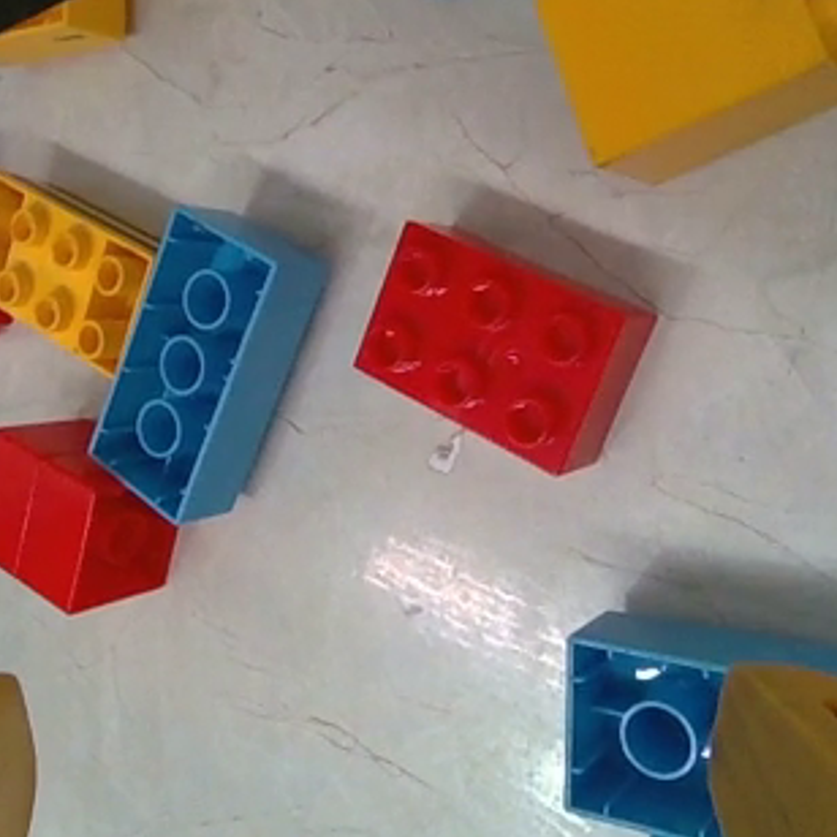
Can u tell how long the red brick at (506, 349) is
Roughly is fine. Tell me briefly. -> Around 5 cm long.
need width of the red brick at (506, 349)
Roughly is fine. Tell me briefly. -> Best guess: 3 cm.
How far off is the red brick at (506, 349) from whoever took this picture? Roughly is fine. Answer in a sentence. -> It's 20 cm away.
